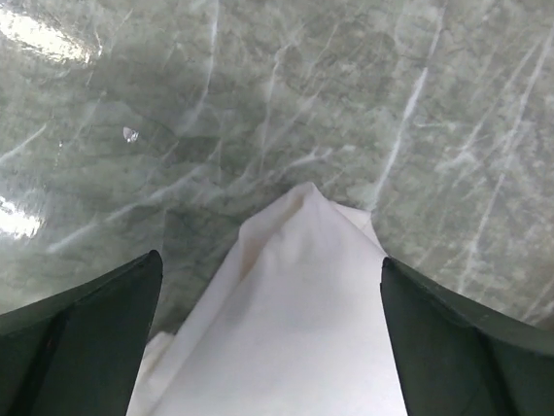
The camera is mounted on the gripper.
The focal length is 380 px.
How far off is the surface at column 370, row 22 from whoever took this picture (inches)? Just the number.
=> 8.2
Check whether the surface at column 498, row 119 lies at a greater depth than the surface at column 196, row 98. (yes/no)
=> yes
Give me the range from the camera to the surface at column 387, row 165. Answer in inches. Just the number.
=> 9.4
